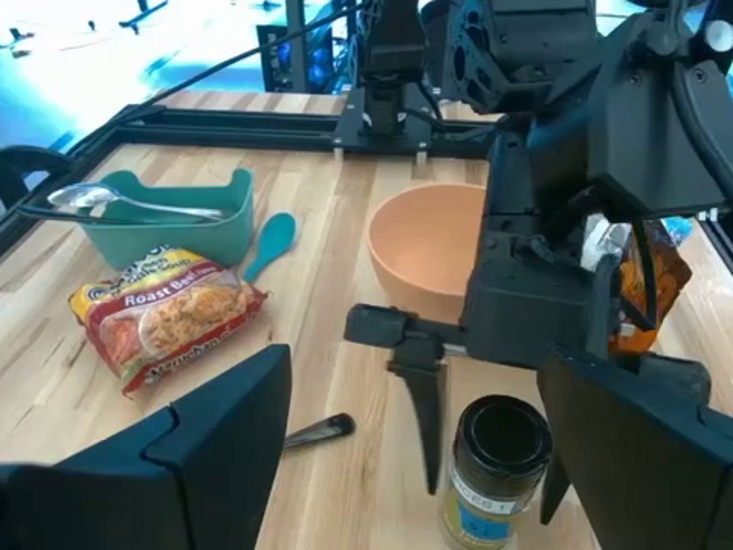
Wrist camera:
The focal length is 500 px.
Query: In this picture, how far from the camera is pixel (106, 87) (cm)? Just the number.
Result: 323.0
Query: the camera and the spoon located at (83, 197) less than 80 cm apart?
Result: yes
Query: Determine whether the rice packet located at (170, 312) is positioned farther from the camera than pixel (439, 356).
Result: yes
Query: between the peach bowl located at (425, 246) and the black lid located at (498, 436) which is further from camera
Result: peach bowl
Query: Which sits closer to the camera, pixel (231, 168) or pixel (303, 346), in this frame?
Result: pixel (303, 346)
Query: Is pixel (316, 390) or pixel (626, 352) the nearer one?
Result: pixel (626, 352)
